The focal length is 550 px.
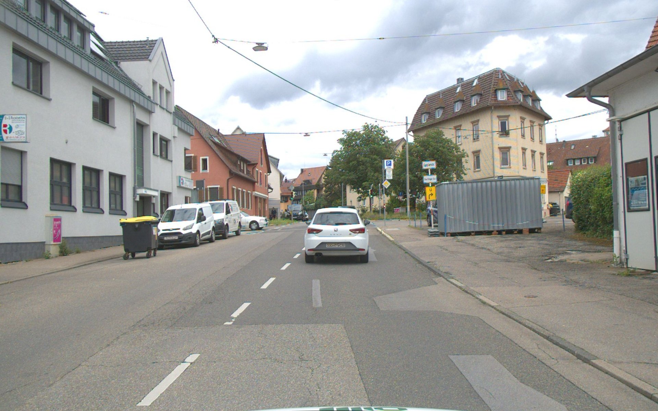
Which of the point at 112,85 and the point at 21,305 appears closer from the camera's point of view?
the point at 21,305

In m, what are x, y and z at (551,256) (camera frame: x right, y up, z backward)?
(5.86, -1.40, -14.95)

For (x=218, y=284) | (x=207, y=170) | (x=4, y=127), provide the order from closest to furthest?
(x=218, y=284) → (x=4, y=127) → (x=207, y=170)

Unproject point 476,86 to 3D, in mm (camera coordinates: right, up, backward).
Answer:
(16180, 12628, -63214)

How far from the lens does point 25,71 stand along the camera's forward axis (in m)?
20.2

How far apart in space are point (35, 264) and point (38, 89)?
262 inches

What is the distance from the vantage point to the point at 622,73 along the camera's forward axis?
470 inches

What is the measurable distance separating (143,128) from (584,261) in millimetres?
23370

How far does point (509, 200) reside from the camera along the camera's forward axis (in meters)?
23.2

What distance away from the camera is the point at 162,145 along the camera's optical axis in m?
32.5

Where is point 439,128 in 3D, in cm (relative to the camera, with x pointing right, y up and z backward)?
(1307, 876, -6892)

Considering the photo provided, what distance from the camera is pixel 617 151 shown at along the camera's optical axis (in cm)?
1302

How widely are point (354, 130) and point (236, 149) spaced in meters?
14.2

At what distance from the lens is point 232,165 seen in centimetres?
5131

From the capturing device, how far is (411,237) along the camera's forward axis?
24297mm

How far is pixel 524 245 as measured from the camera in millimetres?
17918

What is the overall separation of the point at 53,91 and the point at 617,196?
18.6 m

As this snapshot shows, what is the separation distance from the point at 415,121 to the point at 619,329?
68.9 m

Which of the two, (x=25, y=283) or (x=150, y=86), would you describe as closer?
(x=25, y=283)

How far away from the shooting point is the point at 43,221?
18.9 meters

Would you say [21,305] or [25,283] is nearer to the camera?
[21,305]

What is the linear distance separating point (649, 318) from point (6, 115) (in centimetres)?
1793

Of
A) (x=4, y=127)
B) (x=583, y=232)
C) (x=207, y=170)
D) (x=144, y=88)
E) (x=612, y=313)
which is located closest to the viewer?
(x=612, y=313)
